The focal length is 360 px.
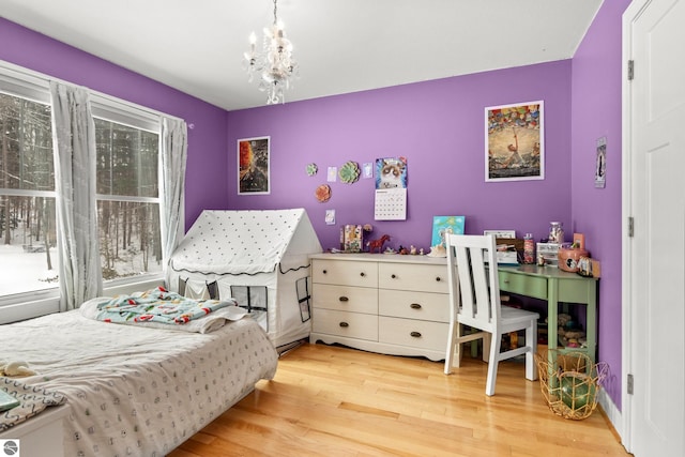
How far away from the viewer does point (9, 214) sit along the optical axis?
2.42 m

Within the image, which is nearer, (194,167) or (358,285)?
(358,285)

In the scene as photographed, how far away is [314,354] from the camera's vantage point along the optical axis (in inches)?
120

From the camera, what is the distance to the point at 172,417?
1.63 metres

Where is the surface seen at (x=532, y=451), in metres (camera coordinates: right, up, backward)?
(0.91, -1.06, -1.72)

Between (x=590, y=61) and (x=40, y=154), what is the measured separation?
3828 millimetres

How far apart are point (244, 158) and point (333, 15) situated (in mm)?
2281

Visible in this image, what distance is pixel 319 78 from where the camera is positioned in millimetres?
3312

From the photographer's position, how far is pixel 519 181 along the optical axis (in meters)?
3.08

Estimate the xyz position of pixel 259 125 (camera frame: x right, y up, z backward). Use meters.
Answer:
(-0.95, 1.18, -4.14)

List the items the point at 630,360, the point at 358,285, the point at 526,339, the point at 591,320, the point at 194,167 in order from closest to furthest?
1. the point at 630,360
2. the point at 591,320
3. the point at 526,339
4. the point at 358,285
5. the point at 194,167

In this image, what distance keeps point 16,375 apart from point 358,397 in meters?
1.69

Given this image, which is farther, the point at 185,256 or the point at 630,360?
the point at 185,256

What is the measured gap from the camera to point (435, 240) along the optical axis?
10.9 ft

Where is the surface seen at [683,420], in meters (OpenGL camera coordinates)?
(1.22, -0.68, -1.29)

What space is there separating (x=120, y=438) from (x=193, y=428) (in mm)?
388

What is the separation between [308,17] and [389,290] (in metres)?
2.07

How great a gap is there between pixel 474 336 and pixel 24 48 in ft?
12.0

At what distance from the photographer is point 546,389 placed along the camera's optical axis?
2.29m

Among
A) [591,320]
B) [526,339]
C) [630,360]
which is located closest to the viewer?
[630,360]

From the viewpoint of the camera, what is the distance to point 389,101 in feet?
11.6

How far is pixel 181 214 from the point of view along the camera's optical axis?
3631 mm
